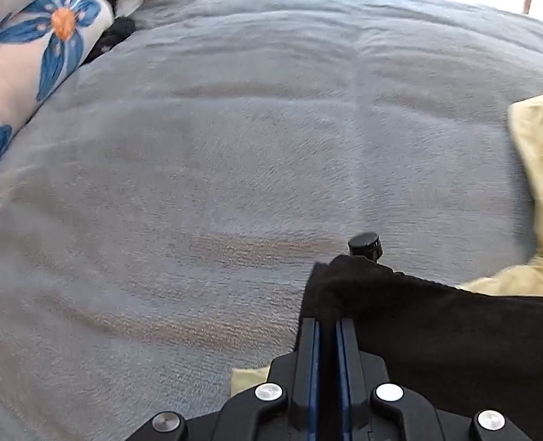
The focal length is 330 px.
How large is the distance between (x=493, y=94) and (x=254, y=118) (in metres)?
0.275

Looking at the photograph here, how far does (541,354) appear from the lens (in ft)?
0.367

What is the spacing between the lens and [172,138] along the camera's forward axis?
298 millimetres

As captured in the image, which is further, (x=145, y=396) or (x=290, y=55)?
(x=290, y=55)

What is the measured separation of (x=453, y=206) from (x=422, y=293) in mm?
102

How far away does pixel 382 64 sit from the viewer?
35.6 centimetres

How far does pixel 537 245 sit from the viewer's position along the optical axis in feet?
0.563

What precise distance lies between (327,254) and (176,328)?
4.07 inches

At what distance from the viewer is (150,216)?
0.789 feet

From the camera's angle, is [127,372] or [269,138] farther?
[269,138]

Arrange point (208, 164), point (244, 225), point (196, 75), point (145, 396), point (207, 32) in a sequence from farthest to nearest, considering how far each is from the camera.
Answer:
1. point (207, 32)
2. point (196, 75)
3. point (208, 164)
4. point (244, 225)
5. point (145, 396)

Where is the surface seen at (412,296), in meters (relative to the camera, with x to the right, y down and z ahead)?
(0.068, 0.037, 0.145)

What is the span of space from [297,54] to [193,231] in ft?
0.921

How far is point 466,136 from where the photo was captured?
0.852 feet

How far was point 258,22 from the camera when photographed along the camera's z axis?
477 millimetres

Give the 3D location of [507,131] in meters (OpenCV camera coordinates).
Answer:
(0.232, -0.096, 0.259)

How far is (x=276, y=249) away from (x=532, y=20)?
1.014 m

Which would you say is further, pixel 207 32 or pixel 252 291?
pixel 207 32

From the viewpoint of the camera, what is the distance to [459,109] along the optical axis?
28.7 cm

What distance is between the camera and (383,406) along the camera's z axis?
0.213 feet

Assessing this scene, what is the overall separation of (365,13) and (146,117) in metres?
0.445

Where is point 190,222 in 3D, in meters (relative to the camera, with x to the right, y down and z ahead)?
(-0.059, 0.001, 0.232)

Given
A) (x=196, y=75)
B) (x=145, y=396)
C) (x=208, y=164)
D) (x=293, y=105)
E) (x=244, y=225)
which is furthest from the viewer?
(x=196, y=75)
